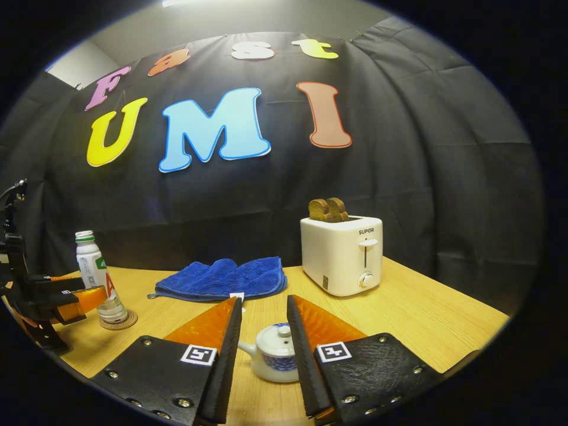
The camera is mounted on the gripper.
Which is nearer to us in this shot, the surface at <245, 273> or the surface at <271, 147>? -> surface at <245, 273>
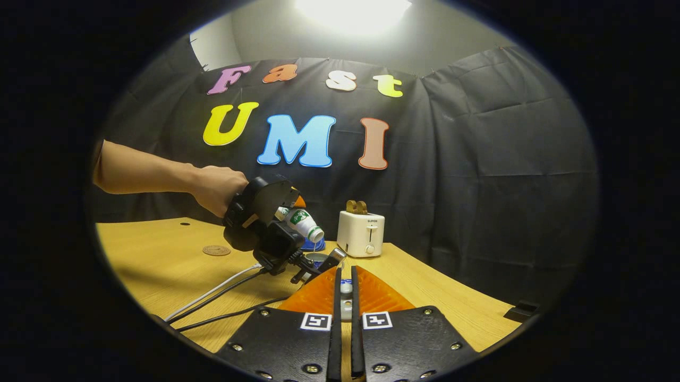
Which is nearer to us in this shot, the surface at <380, 291> or the surface at <433, 217>? -> surface at <380, 291>
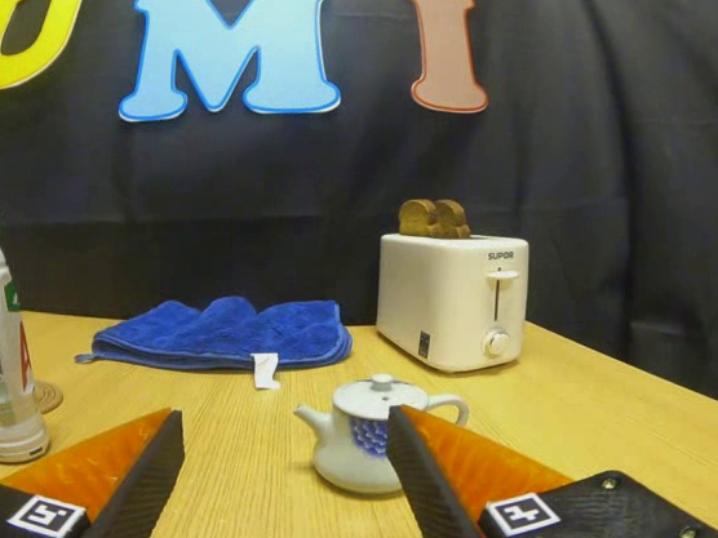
Which is nearer to us in this shot, the surface at <129, 417> or the surface at <249, 285>? -> surface at <129, 417>
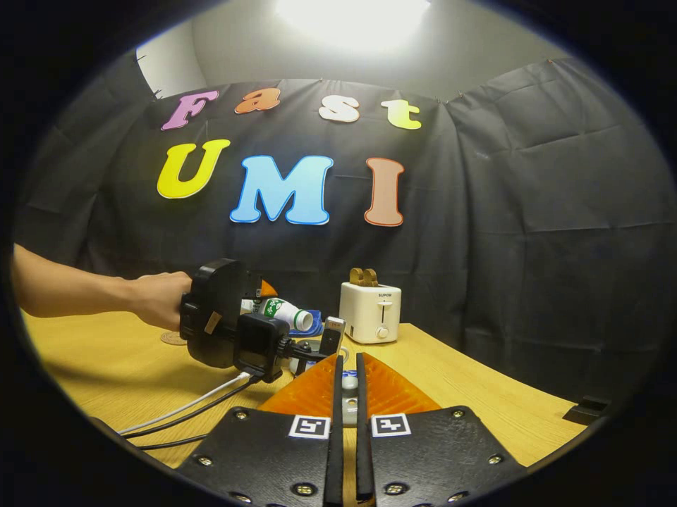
Which is nearer to us in this shot, the surface at <412, 335> or the surface at <324, 243>? -> surface at <412, 335>
